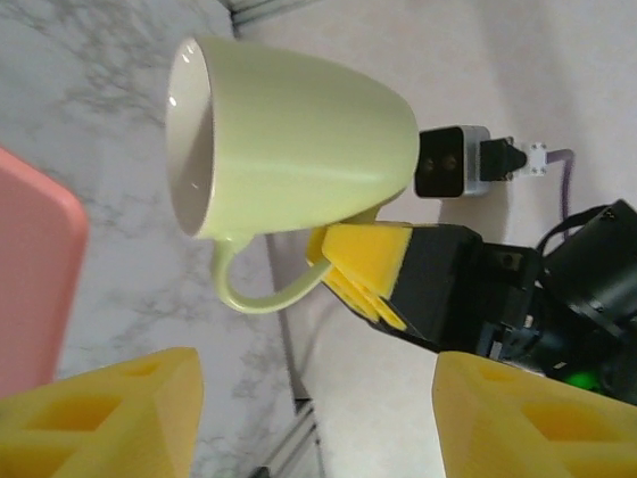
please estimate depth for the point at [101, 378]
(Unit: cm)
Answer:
The distance between the lens and the point at [101, 378] is 7.6 cm.
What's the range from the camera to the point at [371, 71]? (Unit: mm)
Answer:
The point at [371, 71] has a depth from the camera of 765 mm.
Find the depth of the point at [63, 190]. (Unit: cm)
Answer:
The point at [63, 190] appears at a camera distance of 35.8 cm.
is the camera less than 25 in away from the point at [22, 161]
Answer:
Yes
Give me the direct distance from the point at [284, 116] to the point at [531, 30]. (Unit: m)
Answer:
The distance from the point at [284, 116] to the point at [531, 30] is 0.685 m.
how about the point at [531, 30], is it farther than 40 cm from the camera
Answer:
Yes
